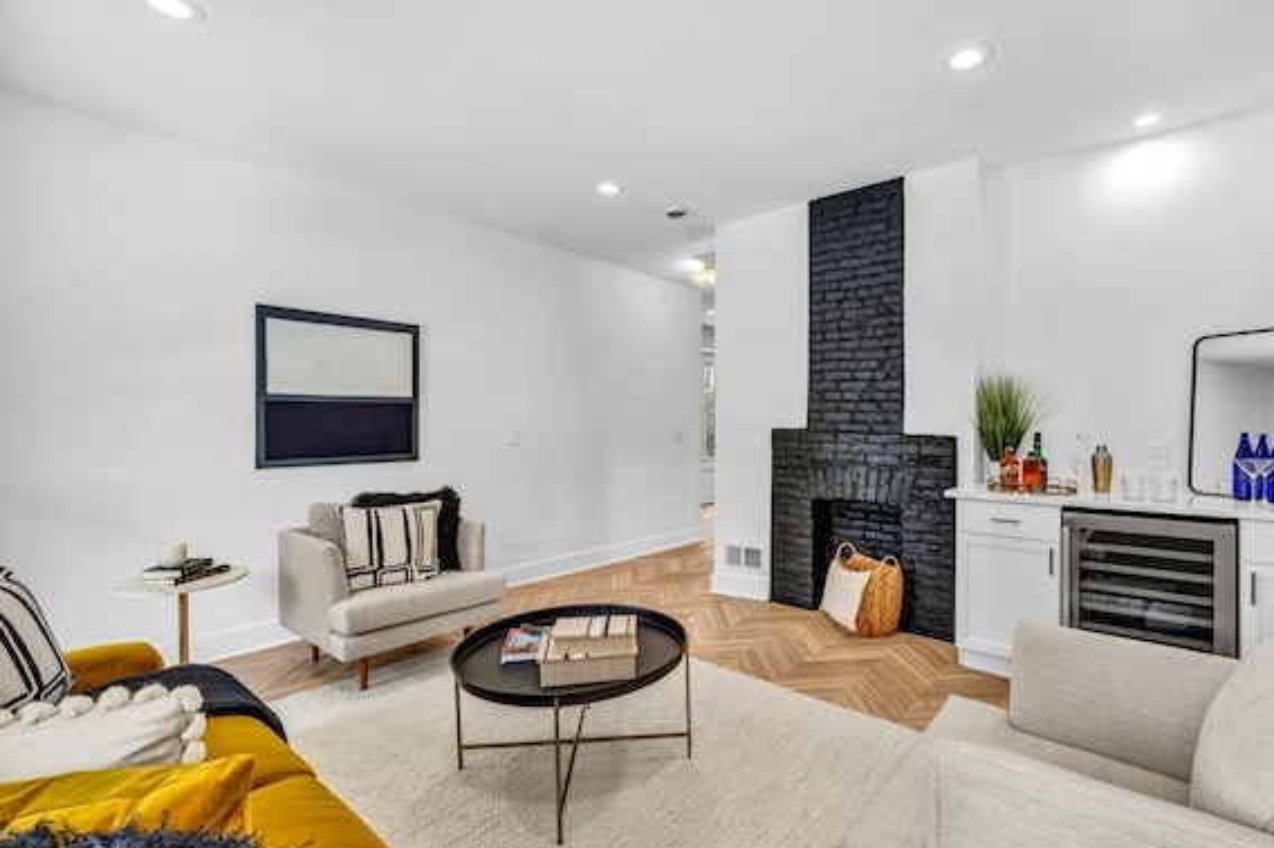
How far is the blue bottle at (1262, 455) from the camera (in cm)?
266.0
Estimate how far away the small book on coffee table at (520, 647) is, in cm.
212.5
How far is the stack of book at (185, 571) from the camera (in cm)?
261.7
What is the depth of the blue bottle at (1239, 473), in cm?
268.8
